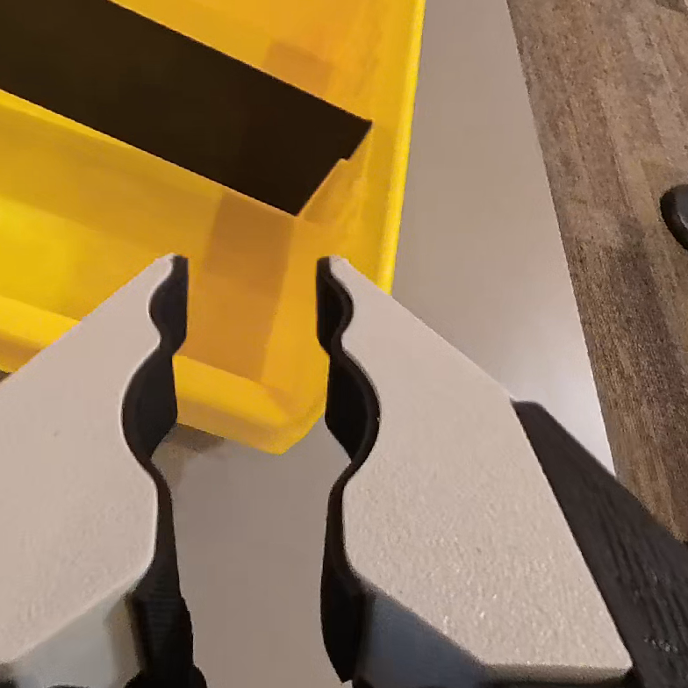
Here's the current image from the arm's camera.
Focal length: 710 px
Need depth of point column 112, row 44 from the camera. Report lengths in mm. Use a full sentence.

The z-distance from the camera to point column 112, row 44 is 301 millimeters.

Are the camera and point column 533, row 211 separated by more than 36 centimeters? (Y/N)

Y.

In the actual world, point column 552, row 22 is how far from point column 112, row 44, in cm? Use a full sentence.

Going straight from point column 552, row 22 to point column 112, row 44 covers 207.8 centimeters.

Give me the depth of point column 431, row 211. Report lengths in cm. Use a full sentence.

From the viewpoint of this photo, point column 431, row 211 is 42.6 centimeters away.

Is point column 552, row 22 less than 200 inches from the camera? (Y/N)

Y.

